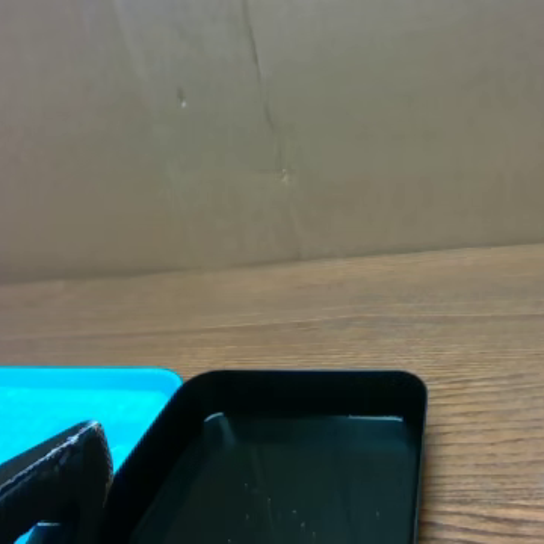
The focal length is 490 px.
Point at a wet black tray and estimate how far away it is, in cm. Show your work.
Location: (274, 460)
Endpoints: (129, 457), (420, 457)
Size in pixels = 420 - 129 = 291 px
Actual size ≈ 18.9 cm
Distance = focal length * actual size / size in pixels = 490 * 18.9 / 291 = 31.8 cm
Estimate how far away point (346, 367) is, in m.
0.432
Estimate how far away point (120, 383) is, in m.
0.450
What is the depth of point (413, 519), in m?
0.269
